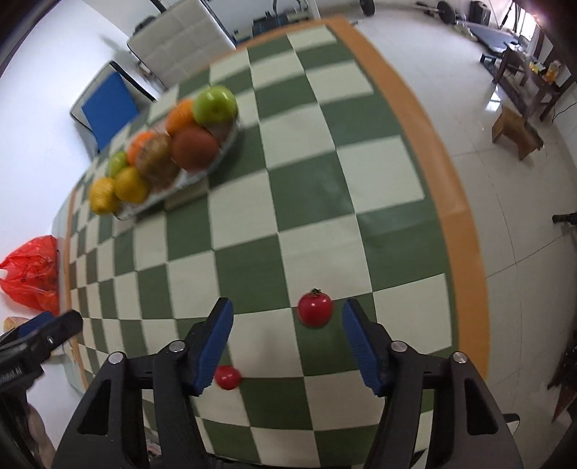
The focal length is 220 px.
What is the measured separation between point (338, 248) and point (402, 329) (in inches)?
4.01

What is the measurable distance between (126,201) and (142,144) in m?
0.09

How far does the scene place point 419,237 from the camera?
18.5 centimetres

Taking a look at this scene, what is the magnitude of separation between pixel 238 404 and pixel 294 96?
39.7 centimetres

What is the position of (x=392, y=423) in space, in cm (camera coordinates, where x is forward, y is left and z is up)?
(4.0, -2.9, -4.8)

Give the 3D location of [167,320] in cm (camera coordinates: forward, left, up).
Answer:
(25.8, 16.1, -10.2)

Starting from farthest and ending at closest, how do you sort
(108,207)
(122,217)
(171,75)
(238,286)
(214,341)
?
(171,75) → (122,217) → (108,207) → (238,286) → (214,341)

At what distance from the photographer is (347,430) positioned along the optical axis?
174 mm

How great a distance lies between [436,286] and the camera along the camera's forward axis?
0.17m

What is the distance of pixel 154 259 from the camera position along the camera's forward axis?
0.912ft

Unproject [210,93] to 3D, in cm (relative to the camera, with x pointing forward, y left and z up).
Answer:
(20.1, 8.8, 17.4)

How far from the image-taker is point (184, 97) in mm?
322

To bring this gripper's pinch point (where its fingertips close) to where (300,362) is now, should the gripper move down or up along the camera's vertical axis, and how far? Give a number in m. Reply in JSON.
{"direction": "down", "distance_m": 0.081}

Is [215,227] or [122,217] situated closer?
[215,227]

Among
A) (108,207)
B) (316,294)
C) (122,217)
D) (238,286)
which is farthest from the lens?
(122,217)

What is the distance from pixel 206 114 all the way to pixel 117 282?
0.31 m

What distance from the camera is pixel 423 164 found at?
0.19 m

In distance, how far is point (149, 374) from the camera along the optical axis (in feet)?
0.20

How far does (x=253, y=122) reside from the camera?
10.21 inches

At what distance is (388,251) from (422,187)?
7.7 centimetres

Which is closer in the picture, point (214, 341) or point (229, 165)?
point (214, 341)

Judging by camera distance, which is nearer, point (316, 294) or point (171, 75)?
point (316, 294)

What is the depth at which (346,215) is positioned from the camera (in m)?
0.21

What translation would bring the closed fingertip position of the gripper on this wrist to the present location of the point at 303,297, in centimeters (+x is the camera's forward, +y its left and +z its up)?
(6.5, -1.4, -1.0)

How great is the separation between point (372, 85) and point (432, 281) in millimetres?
246

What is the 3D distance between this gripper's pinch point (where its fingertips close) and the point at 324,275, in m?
0.09

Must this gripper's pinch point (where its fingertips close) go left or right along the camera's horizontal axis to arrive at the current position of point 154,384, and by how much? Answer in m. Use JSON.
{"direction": "left", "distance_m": 0.043}
